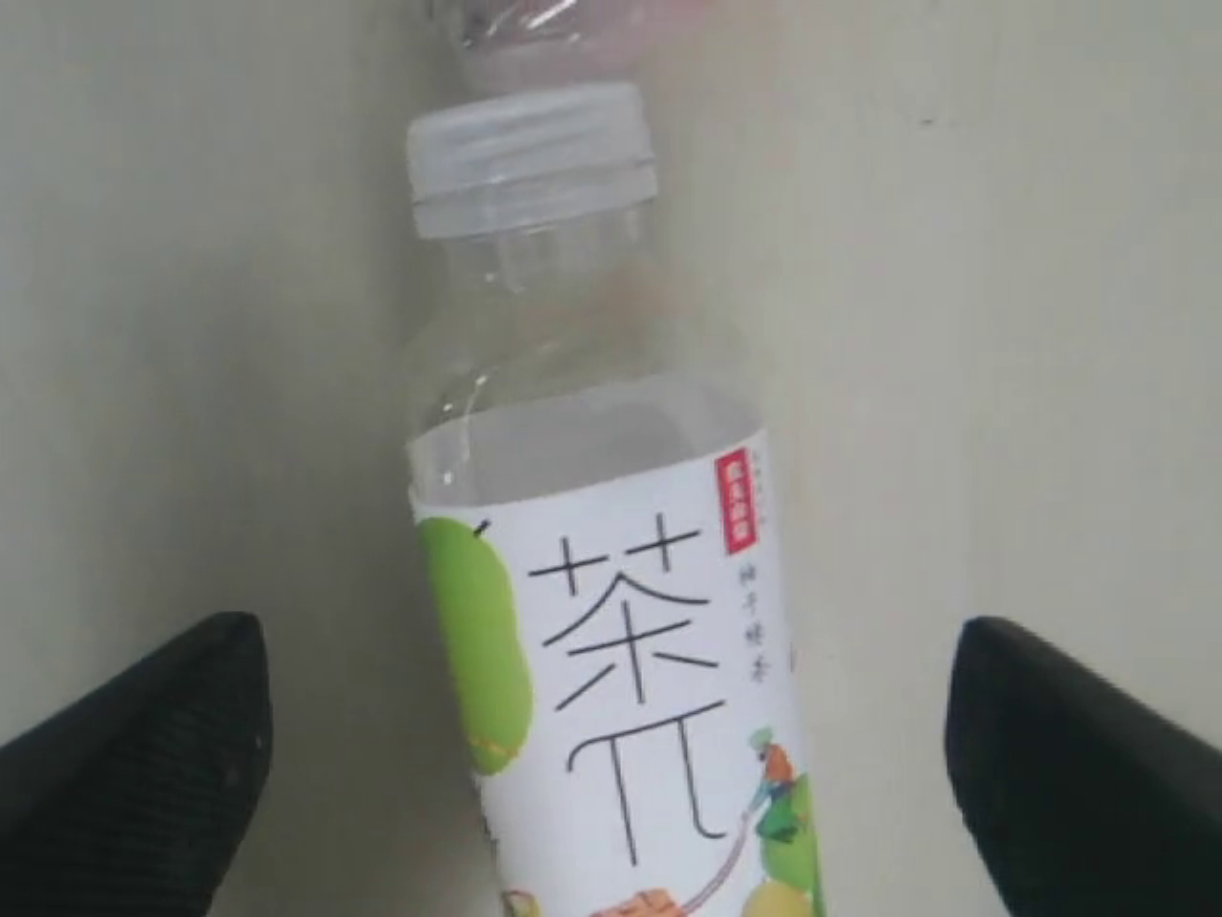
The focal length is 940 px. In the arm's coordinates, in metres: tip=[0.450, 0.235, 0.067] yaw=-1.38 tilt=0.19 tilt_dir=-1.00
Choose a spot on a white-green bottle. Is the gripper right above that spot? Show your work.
White-green bottle: pixel (596, 507)
Going straight down, the gripper lands at: (573, 581)
Gap right in the image ≈ 0.004 m
Gap up in the image ≈ 0.011 m
Image right, in the arm's axes = (cos(yaw), sin(yaw)) = (cos(-1.38), sin(-1.38)) = (0.190, -0.982)
Image up, in the arm's axes = (-sin(yaw), cos(yaw)) = (0.982, 0.190)
Move = gap right × image right + gap up × image up = 0.004 × (0.190, -0.982) + 0.011 × (0.982, 0.190) = (0.012, -0.002) m
New position = tip + move = (0.450, 0.235) + (0.012, -0.002) = (0.462, 0.233) m
Distance to move = √(0.012² + (-0.002)²) = 0.012 m
Lined up (within 0.02 m)? 0.012 < 0.02, so yes
